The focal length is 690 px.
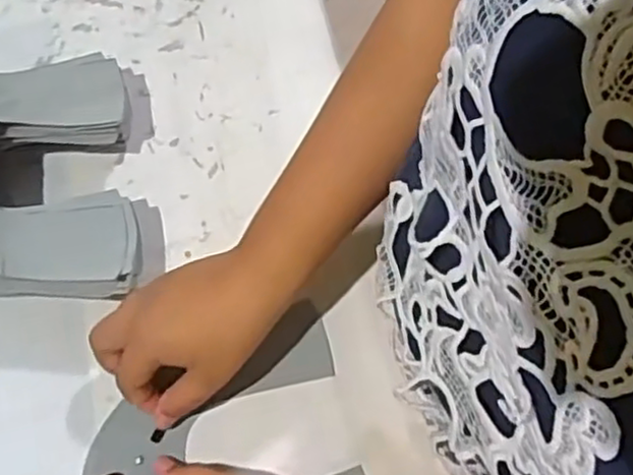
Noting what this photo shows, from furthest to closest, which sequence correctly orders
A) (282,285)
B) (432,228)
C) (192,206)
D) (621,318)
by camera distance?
(192,206), (282,285), (432,228), (621,318)

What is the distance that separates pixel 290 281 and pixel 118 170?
18.1 cm

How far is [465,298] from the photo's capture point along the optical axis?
27.4 centimetres

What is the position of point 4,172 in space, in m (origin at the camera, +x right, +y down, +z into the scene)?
(-0.221, -0.047, 0.483)

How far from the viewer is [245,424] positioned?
44.2 cm

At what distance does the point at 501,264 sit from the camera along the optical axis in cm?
22.1

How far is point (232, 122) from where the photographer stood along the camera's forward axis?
50.1cm

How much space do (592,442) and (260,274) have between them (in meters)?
0.226

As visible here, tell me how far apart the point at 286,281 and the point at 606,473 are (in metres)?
0.218

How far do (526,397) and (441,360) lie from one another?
0.076 metres

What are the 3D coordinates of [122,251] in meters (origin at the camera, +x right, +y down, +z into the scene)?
(-0.125, 0.008, 0.444)

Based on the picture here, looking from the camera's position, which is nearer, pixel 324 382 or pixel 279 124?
pixel 324 382

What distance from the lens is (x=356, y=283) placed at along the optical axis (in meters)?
0.463

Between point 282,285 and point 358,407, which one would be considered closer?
point 282,285

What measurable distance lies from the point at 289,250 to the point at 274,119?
6.03 inches

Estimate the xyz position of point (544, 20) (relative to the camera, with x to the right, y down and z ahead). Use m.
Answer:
(0.066, -0.063, 0.193)

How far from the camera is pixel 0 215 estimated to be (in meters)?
0.419

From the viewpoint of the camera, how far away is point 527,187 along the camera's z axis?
20.9 cm

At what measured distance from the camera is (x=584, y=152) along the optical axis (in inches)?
7.62

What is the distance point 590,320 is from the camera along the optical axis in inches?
7.57

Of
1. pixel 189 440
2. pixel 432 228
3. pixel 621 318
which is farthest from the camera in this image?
pixel 189 440

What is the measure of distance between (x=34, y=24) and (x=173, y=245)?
0.217m
